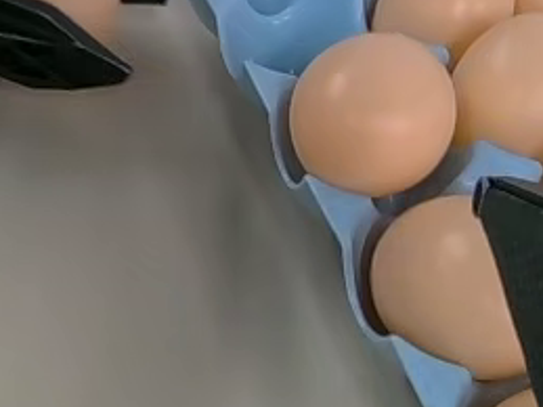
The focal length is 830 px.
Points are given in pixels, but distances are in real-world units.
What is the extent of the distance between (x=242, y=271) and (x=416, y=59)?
0.075m

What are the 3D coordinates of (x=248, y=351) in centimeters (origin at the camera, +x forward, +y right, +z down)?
(21.8, -0.7, 3.8)

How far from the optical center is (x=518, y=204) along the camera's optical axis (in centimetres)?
10.1

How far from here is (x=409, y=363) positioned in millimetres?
186

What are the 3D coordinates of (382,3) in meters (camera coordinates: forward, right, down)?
(0.257, 0.034, -0.062)

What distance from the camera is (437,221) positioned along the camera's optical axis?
0.195m

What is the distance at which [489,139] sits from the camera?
0.224 metres

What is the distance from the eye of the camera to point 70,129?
0.263 meters

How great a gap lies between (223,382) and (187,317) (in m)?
0.020

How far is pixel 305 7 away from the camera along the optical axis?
0.259m

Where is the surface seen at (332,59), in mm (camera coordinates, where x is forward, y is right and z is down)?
(211, 15, -36)

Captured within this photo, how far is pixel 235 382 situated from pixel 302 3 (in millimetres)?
119

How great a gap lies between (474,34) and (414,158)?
0.210 feet

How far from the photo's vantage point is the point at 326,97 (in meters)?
0.204

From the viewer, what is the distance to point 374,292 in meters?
0.198

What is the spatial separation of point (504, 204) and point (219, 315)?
0.129 meters

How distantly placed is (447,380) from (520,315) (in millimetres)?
86

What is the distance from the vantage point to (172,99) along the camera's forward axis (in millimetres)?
281
